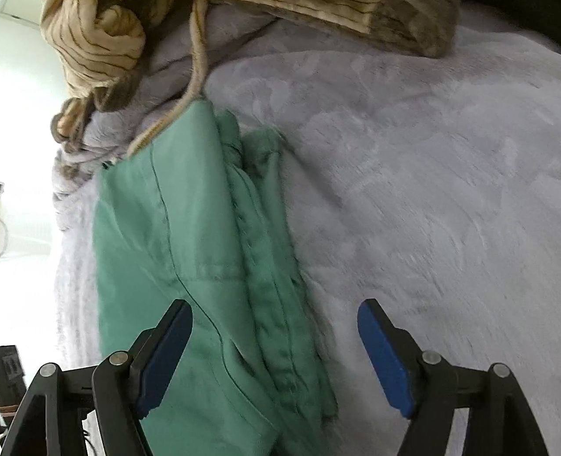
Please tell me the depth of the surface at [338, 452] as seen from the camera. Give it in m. 0.123 m
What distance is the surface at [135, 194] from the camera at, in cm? 21.3 cm
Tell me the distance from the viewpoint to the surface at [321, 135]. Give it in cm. 16.7 cm
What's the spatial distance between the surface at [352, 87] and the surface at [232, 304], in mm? 164 mm
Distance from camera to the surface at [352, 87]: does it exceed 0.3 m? no
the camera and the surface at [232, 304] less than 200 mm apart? yes
